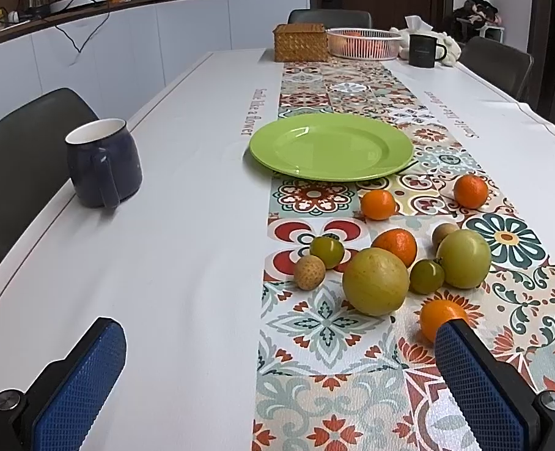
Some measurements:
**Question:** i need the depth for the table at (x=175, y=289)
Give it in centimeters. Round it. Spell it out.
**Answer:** Thirty centimetres

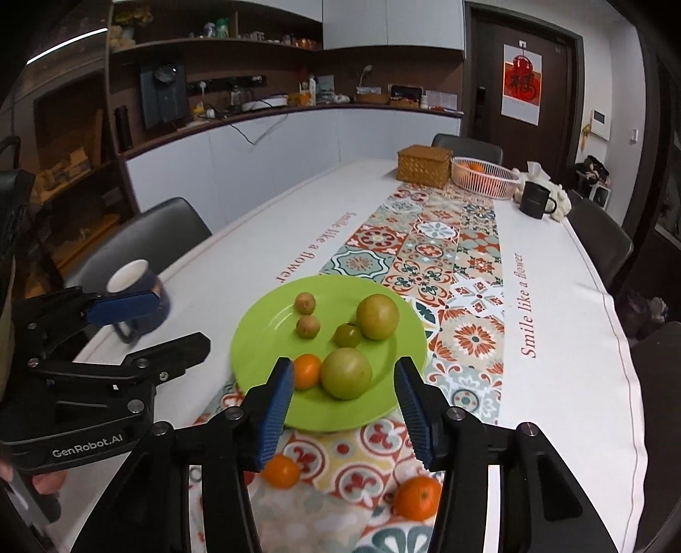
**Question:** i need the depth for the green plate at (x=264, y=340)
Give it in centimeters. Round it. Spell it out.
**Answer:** Thirty centimetres

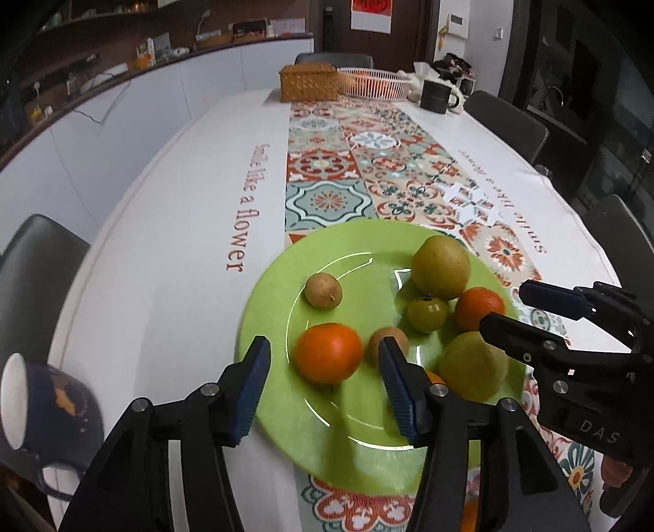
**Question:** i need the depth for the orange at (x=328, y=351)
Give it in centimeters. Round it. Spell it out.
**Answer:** Fourteen centimetres

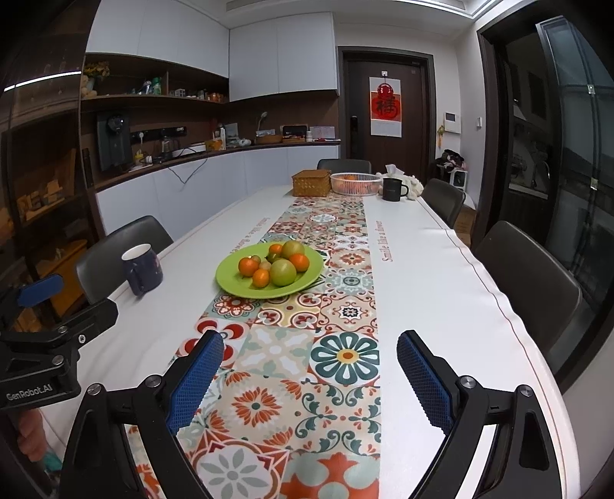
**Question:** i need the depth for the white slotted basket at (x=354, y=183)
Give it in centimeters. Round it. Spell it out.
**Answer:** One hundred one centimetres

